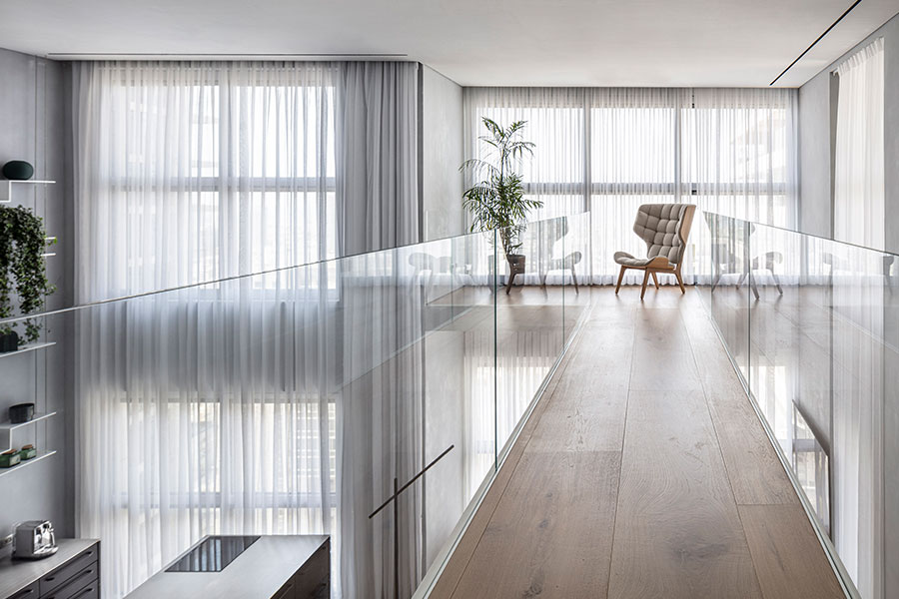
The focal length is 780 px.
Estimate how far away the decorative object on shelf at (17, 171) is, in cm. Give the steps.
Edge pixels: (0, 169), (34, 171)
Real span ≈ 28.2 cm
Apparent span = sqrt((34 - 0)^2 + (171 - 169)^2) = 34 px
Depth = focal length * real span / apparent span = 780 * 28.2 / 34 = 646.9 cm
